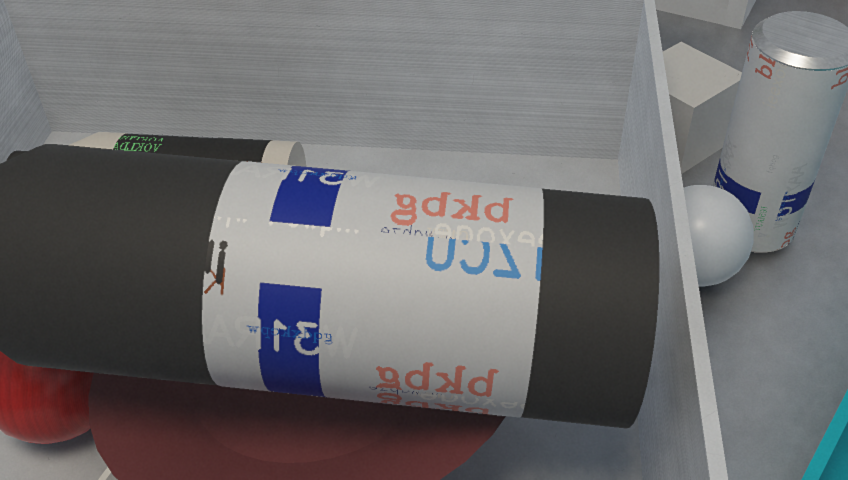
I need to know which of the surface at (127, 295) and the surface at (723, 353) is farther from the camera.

the surface at (723, 353)

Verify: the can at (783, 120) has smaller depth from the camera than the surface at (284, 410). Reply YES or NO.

NO

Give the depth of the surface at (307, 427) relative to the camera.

~39.2cm

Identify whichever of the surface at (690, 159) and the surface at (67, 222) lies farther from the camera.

the surface at (690, 159)

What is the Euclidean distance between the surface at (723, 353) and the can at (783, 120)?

~12.6cm

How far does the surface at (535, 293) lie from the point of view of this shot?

~31.1cm

